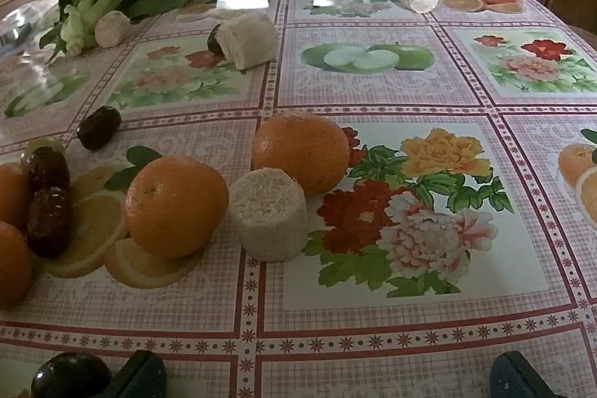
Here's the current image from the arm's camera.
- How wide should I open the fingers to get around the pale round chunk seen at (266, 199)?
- roughly 0.024 metres
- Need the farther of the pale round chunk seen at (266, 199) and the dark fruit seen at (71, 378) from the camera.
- the pale round chunk
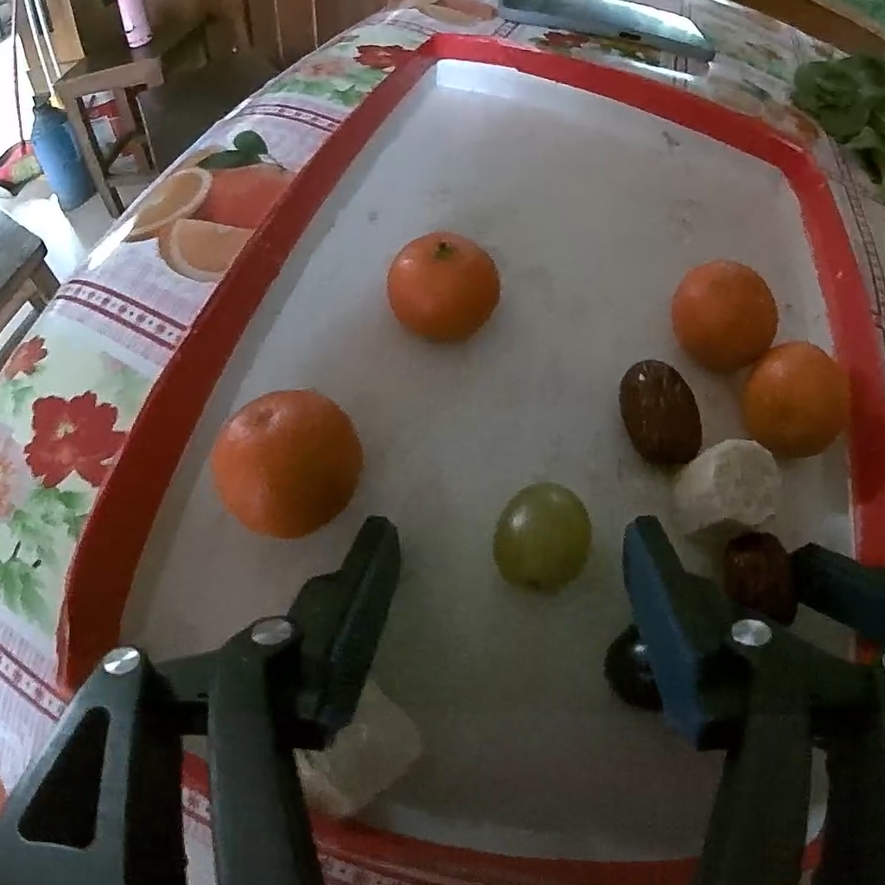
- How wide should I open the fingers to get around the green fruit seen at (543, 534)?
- roughly 0.022 metres
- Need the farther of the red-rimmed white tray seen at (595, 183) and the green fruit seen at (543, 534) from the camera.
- the red-rimmed white tray
